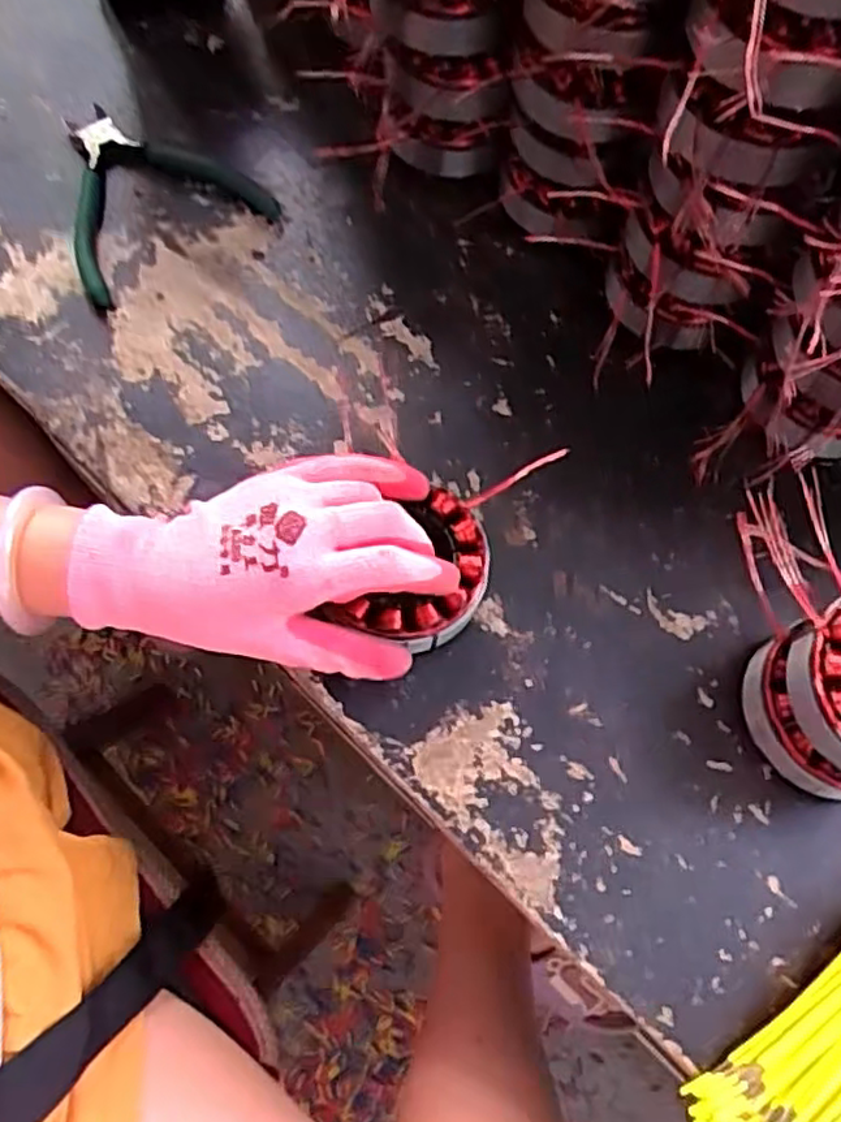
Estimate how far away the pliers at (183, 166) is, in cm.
52.1
